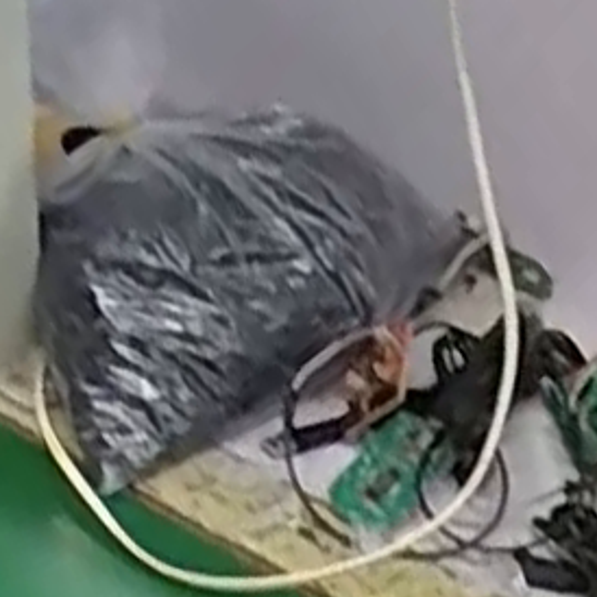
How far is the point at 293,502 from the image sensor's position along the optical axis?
62.7 cm

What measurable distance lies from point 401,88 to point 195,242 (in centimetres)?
33.8

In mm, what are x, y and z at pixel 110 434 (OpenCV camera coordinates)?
(-84, 60, 638)

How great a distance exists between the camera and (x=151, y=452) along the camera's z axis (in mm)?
646

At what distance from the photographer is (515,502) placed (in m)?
0.64

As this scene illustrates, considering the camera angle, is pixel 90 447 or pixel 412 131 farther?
pixel 412 131

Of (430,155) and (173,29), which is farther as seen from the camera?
(430,155)

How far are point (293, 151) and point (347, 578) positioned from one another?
252mm

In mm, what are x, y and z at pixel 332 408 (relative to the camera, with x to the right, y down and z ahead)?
(16, 52, 675)

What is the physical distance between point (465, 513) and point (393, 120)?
0.42 metres

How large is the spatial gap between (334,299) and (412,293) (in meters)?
0.07

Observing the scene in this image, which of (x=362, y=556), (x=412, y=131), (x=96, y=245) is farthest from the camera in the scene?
(x=412, y=131)

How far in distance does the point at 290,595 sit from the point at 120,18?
0.30 m

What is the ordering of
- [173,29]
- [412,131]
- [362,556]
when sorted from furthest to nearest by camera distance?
[412,131] → [173,29] → [362,556]

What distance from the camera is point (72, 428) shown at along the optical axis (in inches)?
25.71

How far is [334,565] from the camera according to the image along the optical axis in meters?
0.59

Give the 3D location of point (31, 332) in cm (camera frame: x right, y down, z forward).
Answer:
(-12.9, 1.7, 70.3)

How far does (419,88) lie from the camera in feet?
3.23

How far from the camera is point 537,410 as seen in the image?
71.0 cm

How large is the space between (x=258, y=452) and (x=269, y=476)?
0.02 meters

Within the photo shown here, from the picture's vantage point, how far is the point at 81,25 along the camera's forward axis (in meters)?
0.70

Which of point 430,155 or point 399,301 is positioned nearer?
point 399,301

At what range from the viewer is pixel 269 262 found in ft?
2.25
